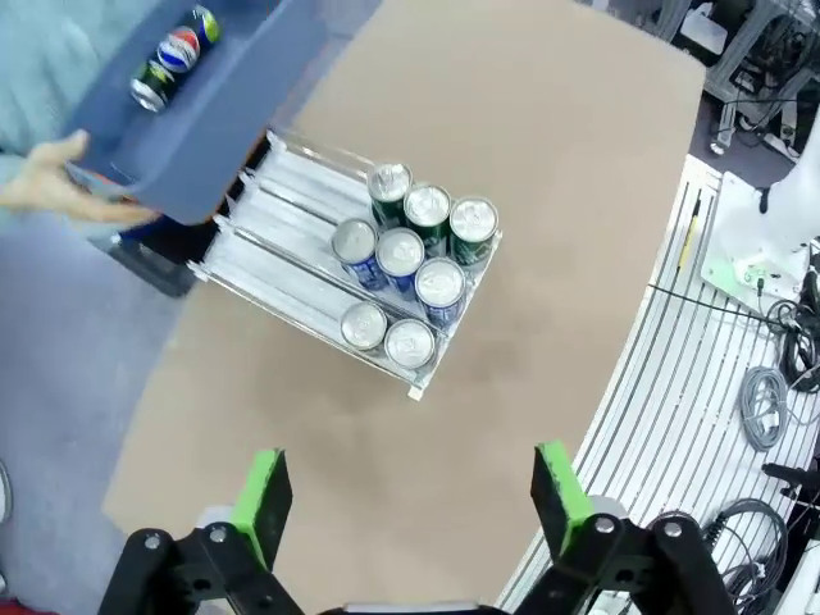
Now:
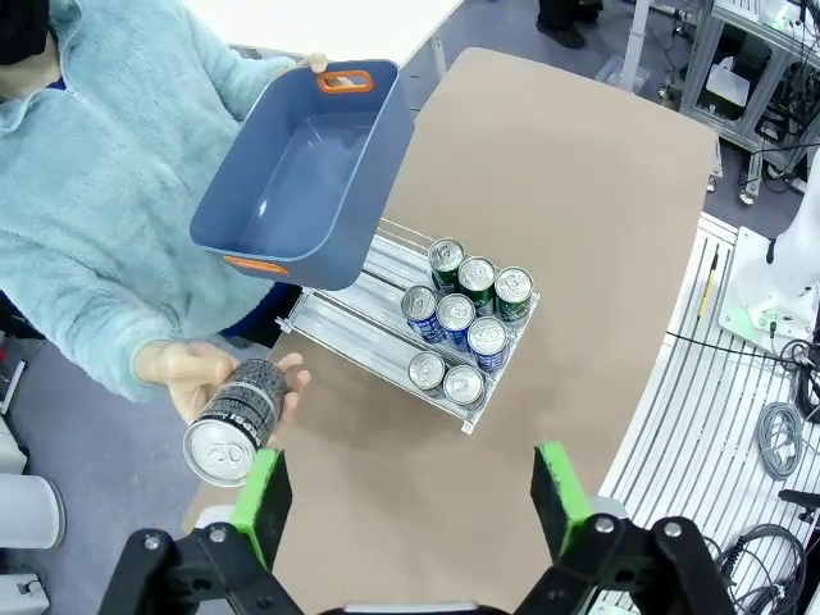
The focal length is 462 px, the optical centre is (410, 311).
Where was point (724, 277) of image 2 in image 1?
[707, 225]
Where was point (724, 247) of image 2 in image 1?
[707, 193]
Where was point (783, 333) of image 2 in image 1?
[770, 292]
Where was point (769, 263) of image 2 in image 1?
[762, 213]
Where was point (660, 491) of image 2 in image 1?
[635, 461]
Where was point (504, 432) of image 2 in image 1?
[459, 397]
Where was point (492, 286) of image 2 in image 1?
[446, 220]
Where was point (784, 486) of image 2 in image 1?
[766, 458]
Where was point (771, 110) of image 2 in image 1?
[749, 62]
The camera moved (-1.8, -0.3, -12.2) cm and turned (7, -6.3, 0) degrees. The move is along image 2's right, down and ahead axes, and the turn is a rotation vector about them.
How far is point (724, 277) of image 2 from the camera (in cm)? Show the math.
Same point in image 1: (707, 225)
Lens distortion: too large to triangulate
Depth by eye: about 80.8 cm
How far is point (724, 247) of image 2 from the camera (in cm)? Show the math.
Same point in image 1: (707, 193)
Lens distortion: too large to triangulate
Depth by eye: about 83.0 cm
